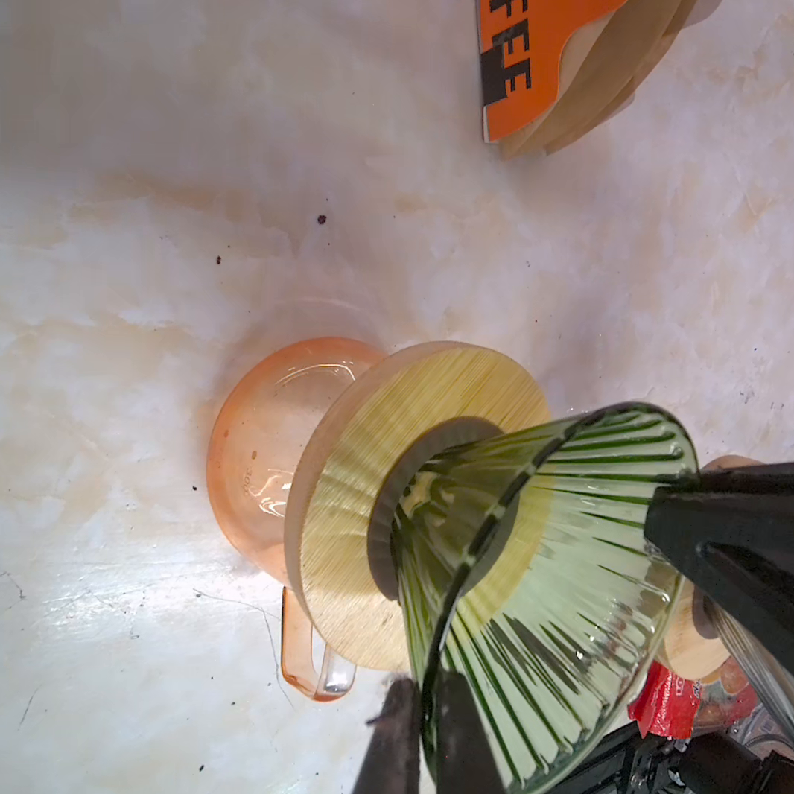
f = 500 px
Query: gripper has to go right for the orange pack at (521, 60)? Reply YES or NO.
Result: YES
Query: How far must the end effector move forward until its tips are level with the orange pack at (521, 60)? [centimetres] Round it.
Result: approx. 21 cm
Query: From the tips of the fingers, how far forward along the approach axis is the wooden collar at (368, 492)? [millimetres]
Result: approx. 55 mm
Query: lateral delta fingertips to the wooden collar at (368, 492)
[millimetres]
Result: left 14 mm
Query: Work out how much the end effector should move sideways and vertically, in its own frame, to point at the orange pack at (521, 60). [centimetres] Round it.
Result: right 5 cm, up 12 cm
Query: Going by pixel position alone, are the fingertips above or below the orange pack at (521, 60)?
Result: below
